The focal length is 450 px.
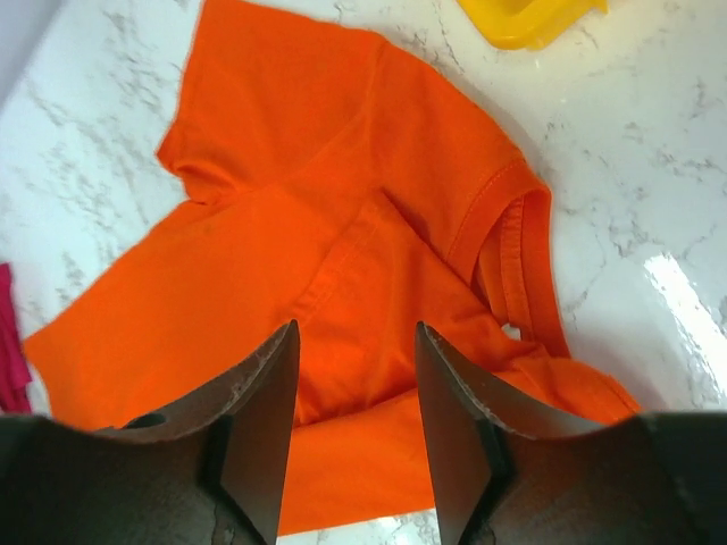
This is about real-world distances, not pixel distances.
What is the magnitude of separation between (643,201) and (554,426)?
206 mm

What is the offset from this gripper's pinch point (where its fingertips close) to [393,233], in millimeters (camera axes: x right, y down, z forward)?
(22, -46, 133)

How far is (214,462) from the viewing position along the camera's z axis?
0.209ft

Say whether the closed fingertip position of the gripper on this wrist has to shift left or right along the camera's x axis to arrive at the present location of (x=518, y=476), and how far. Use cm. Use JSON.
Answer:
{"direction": "right", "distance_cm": 2.1}

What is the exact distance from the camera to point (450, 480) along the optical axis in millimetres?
92

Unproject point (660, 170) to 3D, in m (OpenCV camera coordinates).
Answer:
(0.152, -0.052, 0.223)

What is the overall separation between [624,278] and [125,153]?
44.6 centimetres

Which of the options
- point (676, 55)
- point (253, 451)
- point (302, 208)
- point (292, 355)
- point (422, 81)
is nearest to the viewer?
point (253, 451)

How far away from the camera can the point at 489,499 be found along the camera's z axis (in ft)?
0.212

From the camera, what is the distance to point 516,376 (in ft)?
0.753

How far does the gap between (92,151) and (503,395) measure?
519mm

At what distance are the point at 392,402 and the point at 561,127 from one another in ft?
0.619

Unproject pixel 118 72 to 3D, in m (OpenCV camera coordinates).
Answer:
(-0.241, -0.201, 0.437)

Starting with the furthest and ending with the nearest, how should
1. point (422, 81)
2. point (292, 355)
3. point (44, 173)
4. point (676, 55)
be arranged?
1. point (44, 173)
2. point (422, 81)
3. point (676, 55)
4. point (292, 355)

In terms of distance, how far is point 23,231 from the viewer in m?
0.558

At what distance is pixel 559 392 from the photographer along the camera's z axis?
21.6 centimetres

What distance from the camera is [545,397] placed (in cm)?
21.7

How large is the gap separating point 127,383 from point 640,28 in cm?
51.3

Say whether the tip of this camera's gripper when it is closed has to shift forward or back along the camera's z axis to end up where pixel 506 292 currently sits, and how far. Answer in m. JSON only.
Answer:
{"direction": "forward", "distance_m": 0.104}

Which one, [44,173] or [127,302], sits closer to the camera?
[127,302]

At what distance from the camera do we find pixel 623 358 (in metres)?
0.237

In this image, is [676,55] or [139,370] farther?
[139,370]

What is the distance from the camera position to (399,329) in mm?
284

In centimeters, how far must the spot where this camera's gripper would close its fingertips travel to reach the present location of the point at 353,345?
16.4

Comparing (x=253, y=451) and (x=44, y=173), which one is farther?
(x=44, y=173)

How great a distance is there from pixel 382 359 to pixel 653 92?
214 mm

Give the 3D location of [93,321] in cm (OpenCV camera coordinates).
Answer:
(-29.6, 5.3, 48.7)
